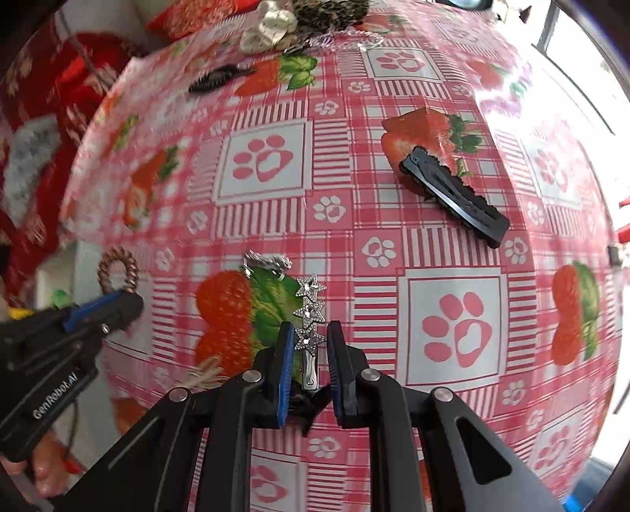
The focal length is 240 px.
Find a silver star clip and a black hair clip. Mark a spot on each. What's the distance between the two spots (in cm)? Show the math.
Silver star clip: pixel (309, 286), depth: about 14.1 cm
Black hair clip: pixel (458, 198), depth: about 12.5 cm
Offset in the image plane: about 10.6 cm
Depth offset = 14.1 - 12.5 = 1.6 cm
Total distance = sqrt(offset in the image plane^2 + depth offset^2) = sqrt(10.6^2 + 1.6^2) = 10.7 cm
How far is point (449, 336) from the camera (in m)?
0.118
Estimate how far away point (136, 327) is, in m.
0.164
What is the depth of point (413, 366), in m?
0.121
